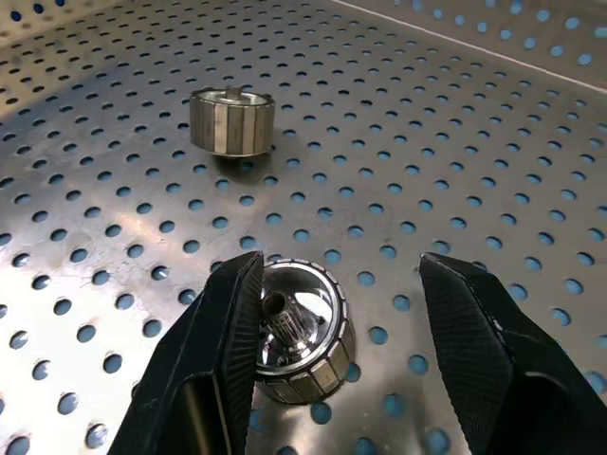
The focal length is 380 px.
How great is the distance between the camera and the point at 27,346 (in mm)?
119

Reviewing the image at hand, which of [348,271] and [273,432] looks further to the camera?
[348,271]

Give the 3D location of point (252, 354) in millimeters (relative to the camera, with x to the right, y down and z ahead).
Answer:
(-11, 29, 87)

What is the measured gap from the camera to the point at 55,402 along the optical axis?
0.110 meters

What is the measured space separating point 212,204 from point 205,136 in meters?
0.029

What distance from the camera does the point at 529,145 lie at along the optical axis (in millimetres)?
178

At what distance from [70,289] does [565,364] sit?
0.473ft

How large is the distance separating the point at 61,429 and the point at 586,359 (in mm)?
160

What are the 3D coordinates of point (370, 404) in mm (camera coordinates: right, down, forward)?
(21, 51, 108)

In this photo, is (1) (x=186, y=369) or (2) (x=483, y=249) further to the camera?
(2) (x=483, y=249)

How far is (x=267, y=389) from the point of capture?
0.346 ft

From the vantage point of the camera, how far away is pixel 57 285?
0.133 metres

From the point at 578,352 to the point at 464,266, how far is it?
6.5 cm

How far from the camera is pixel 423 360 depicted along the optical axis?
116 millimetres

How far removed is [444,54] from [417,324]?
18.3 cm

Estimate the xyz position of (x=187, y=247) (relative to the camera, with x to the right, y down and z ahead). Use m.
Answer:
(-0.043, 0.007, 0.145)

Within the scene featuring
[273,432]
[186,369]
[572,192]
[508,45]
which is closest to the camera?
[186,369]

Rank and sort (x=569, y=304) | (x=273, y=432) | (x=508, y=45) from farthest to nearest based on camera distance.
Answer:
(x=508, y=45)
(x=569, y=304)
(x=273, y=432)

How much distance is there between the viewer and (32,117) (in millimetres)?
191

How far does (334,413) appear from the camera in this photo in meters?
0.106

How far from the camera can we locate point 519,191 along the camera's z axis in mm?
160

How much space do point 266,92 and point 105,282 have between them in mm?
129

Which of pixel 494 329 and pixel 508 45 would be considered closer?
pixel 494 329
